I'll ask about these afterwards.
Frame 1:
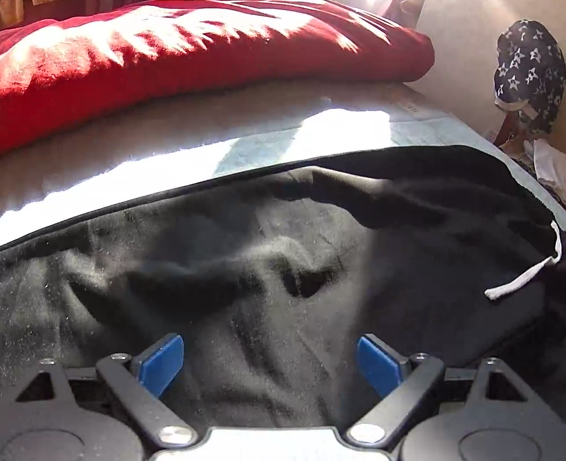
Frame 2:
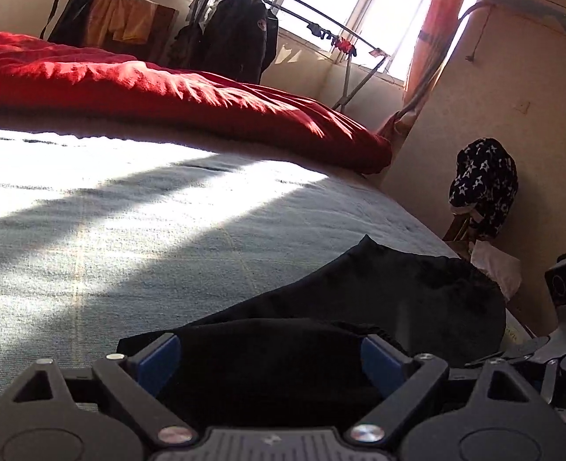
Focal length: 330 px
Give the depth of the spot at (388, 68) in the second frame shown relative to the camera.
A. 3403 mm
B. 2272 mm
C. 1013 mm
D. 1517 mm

B

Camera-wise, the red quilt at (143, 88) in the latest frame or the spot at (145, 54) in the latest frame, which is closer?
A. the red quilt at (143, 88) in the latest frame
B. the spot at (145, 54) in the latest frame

A

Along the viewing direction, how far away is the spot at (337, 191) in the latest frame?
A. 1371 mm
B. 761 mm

B

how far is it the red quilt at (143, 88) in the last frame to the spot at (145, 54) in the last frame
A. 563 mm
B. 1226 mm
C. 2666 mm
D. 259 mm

B

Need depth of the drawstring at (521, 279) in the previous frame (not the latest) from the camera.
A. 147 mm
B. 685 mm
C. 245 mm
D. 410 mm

C

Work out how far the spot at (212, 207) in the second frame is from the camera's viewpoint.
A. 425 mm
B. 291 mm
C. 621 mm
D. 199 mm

A

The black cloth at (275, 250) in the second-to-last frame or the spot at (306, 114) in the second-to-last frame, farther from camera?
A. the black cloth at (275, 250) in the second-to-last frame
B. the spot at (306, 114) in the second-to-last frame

B

